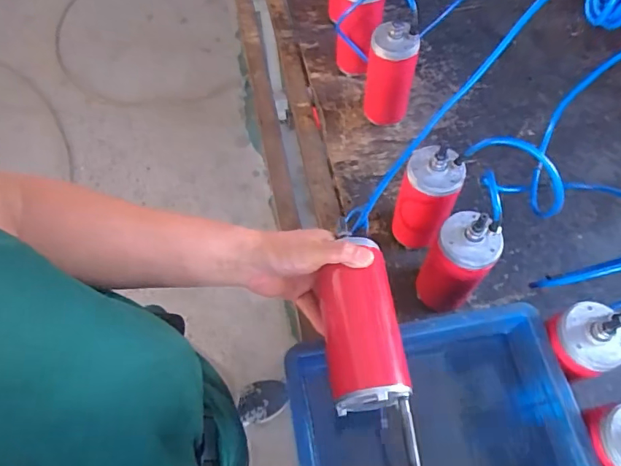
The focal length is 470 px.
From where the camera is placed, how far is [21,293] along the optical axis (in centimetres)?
26.9

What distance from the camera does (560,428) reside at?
1.631 ft

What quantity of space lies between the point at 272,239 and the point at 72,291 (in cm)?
22.8

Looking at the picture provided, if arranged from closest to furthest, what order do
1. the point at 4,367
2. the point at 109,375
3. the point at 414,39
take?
the point at 4,367, the point at 109,375, the point at 414,39

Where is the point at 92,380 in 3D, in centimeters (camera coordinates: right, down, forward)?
(-13.1, 8.8, 28.7)

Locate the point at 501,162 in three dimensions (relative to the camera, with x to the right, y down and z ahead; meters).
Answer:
(0.329, -0.121, 0.802)

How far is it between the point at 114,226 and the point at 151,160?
139.7 centimetres

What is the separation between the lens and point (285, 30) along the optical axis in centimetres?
95.9

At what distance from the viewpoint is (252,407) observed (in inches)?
51.33

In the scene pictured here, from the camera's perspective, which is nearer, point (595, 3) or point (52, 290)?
point (52, 290)

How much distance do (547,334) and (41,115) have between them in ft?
6.306

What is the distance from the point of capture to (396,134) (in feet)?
2.775

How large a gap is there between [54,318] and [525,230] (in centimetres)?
67.5

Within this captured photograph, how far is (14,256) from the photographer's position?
0.914 feet

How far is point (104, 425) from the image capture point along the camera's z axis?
281 mm

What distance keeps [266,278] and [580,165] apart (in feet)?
1.963

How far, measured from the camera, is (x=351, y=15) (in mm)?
777

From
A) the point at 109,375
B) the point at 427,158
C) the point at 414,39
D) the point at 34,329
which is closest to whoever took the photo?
the point at 34,329

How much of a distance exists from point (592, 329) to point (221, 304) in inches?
45.07

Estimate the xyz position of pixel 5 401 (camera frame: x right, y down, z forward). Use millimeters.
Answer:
(-147, 81, 232)

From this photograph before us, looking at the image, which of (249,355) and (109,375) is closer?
(109,375)

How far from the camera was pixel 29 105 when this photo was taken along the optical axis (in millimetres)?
1875

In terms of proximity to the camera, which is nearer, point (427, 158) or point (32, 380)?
point (32, 380)
